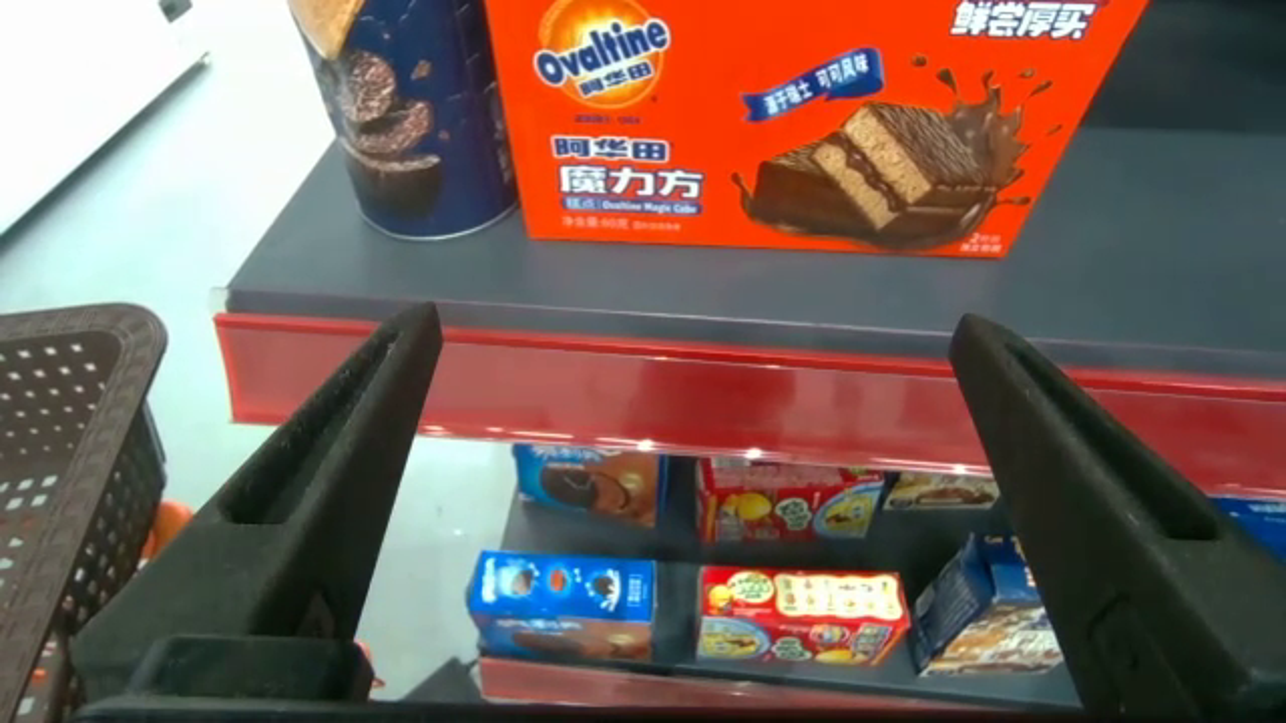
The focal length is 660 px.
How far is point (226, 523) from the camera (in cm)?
7.8
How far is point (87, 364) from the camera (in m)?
0.309
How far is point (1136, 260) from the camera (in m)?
0.243
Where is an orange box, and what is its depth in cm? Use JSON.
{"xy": [806, 123], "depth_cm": 20.8}
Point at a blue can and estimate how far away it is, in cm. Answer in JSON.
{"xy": [398, 51], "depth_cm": 19.9}
